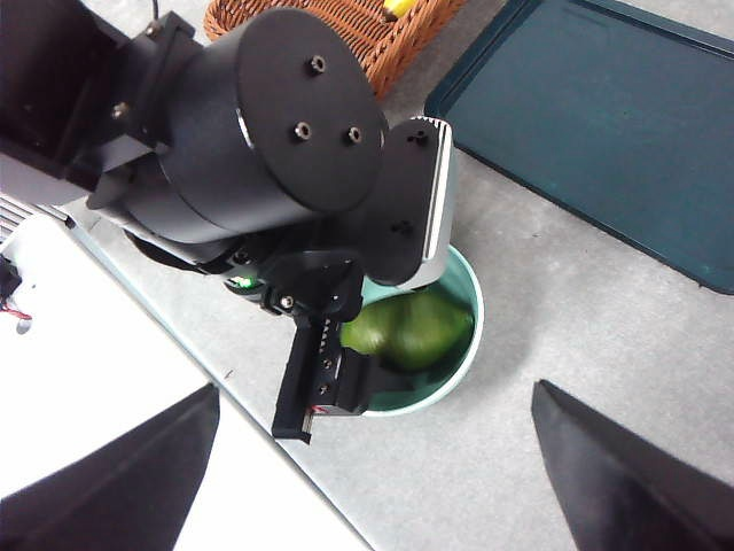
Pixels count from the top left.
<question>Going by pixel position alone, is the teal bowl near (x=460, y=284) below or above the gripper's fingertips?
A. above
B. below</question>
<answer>A</answer>
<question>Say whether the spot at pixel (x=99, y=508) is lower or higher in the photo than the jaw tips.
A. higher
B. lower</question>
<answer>B</answer>
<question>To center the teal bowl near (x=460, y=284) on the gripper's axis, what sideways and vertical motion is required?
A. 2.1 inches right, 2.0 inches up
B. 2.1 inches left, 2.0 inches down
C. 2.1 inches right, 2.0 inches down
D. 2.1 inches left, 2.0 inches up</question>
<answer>C</answer>
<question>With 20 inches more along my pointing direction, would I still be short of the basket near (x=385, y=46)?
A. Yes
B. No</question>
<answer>B</answer>
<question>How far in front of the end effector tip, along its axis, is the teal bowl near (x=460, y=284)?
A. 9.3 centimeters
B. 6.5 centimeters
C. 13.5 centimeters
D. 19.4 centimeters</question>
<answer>D</answer>
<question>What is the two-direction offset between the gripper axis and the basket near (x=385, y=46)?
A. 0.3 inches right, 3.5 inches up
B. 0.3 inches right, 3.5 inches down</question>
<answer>A</answer>
